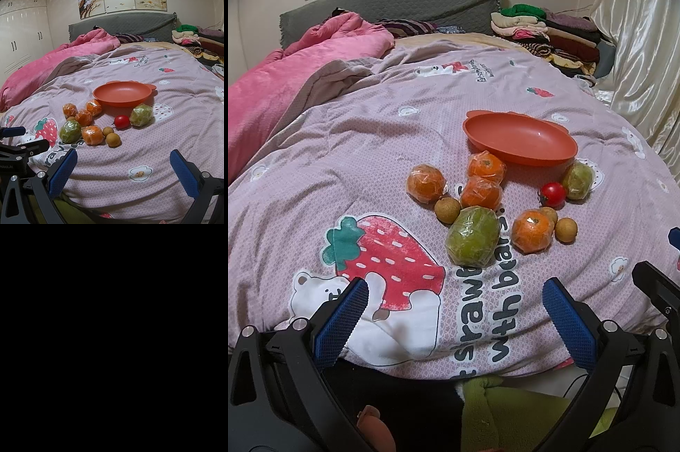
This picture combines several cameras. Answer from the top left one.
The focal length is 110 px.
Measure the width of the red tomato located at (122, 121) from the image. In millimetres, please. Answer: 33 millimetres.
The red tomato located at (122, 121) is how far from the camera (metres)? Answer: 0.23 metres.
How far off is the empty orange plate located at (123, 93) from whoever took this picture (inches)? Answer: 13 inches.
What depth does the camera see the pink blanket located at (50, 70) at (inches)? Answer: 18 inches.
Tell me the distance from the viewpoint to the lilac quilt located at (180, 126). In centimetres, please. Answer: 21 centimetres.
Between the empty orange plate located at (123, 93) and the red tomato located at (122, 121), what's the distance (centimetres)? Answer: 12 centimetres.
